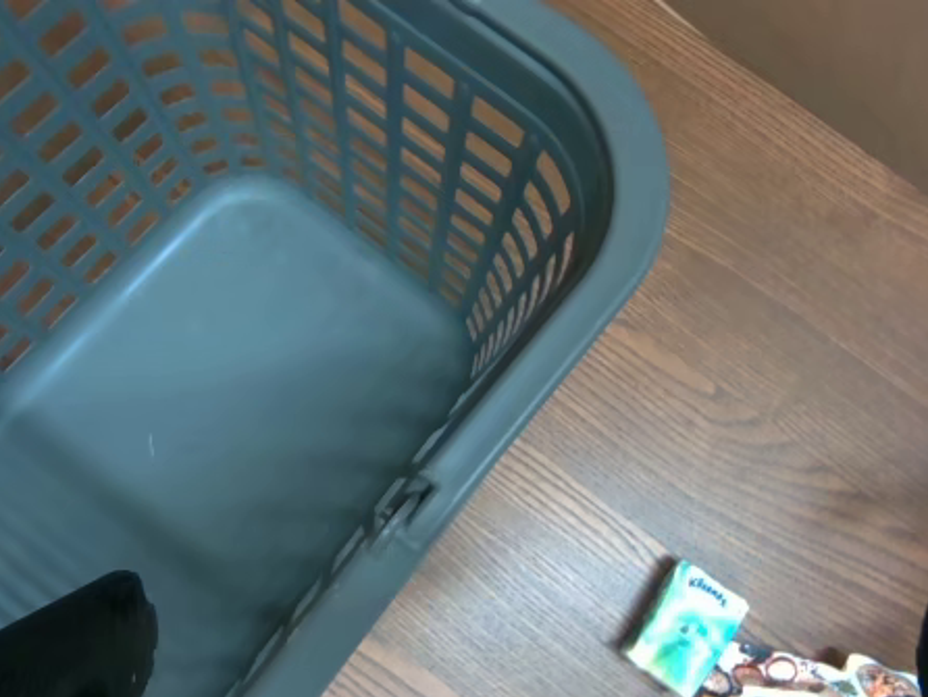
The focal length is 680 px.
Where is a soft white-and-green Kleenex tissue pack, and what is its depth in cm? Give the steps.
Location: (691, 625)
Edge pixels: (654, 677), (716, 583)
Size in pixels = √((716 − 654)² + (677 − 583)²) = 113 px
True size ≈ 7.4 cm
Distance from the camera = focal length × true size / size in pixels = 680 × 7.4 / 113 = 44.5 cm
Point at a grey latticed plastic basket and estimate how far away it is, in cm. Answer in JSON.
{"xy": [248, 236], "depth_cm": 46.6}
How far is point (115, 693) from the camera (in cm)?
8.9
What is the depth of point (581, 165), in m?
0.241
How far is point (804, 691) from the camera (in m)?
0.444
